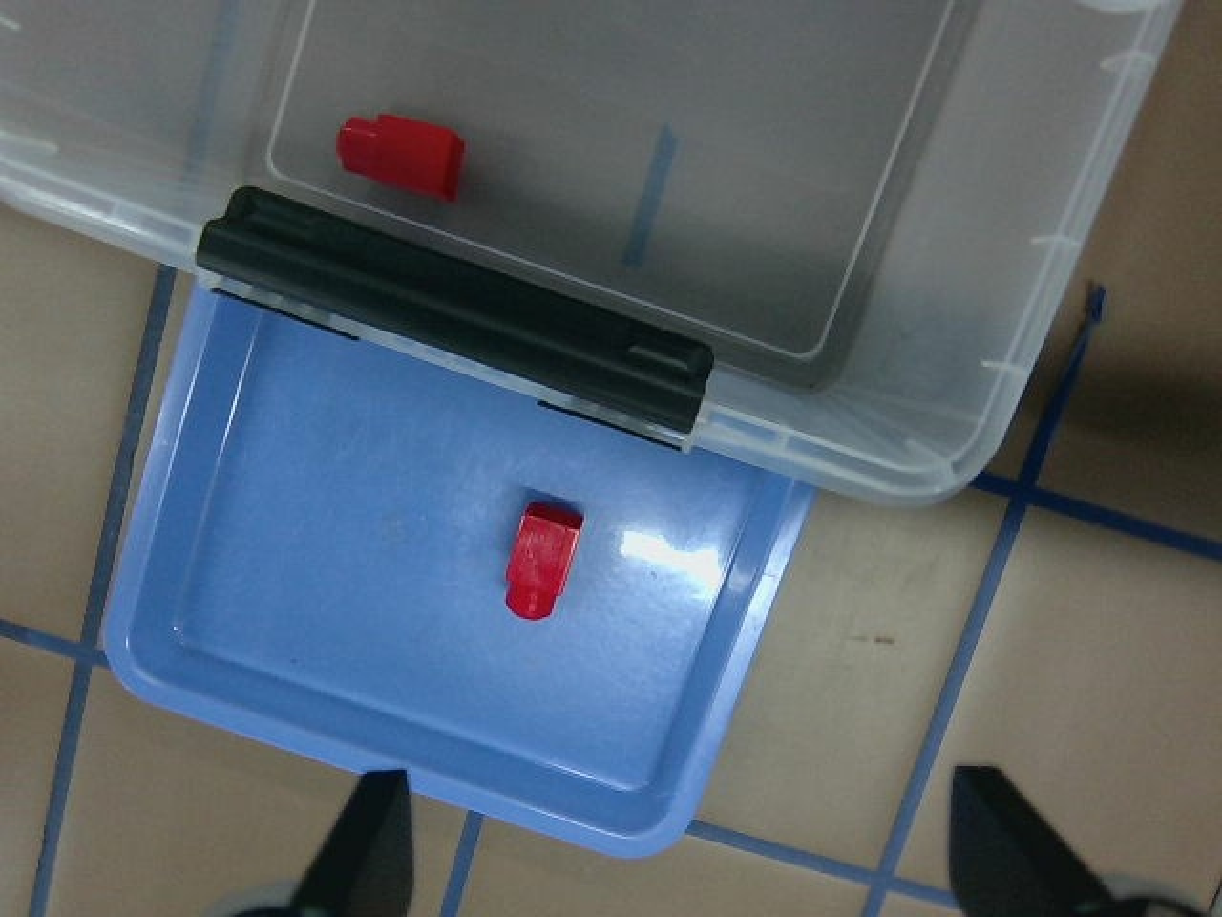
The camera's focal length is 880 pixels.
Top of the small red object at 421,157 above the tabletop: 4 cm.
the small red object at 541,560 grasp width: 3 cm.
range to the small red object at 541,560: 46 cm.
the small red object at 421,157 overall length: 6 cm.
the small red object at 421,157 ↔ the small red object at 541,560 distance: 21 cm.
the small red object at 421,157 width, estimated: 3 cm.
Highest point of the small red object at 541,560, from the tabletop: 3 cm.
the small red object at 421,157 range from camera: 43 cm.
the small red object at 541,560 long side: 6 cm.
